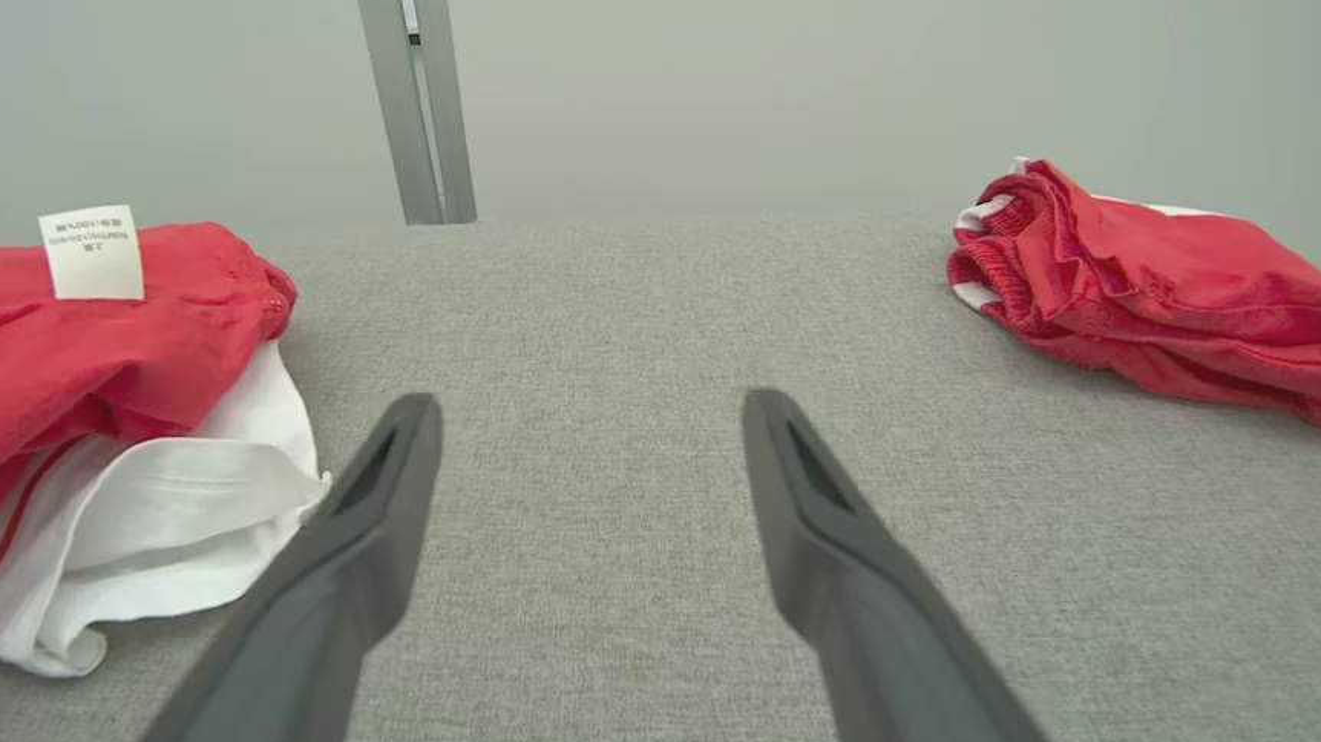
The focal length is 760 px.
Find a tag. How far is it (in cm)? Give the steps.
Position in the image: (91, 238)
Endpoints: (84, 208), (100, 297)
Span in pixels = sqrt((100 - 84)**2 + (297 - 208)**2) = 90 px
Actual span ~ 3.0 cm
Depth = focal length * actual span / span in pixels = 760 * 3.0 / 90 = 25.3 cm
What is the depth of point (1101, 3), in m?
0.642
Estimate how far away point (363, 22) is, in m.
0.701
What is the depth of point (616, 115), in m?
0.730
